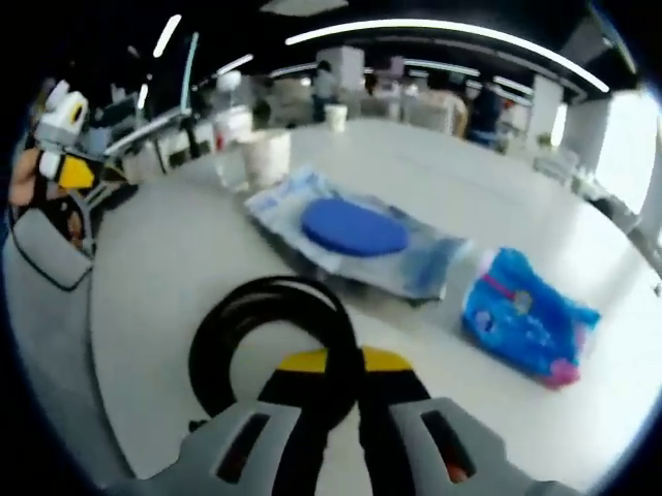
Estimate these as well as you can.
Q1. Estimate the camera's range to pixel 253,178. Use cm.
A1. 23.6 cm

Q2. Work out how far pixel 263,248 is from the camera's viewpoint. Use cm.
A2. 19.4 cm

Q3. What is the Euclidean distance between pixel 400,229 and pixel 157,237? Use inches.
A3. 11.3 in

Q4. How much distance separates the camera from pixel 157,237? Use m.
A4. 0.207 m

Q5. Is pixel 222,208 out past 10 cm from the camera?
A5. yes

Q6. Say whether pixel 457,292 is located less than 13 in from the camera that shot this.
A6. yes

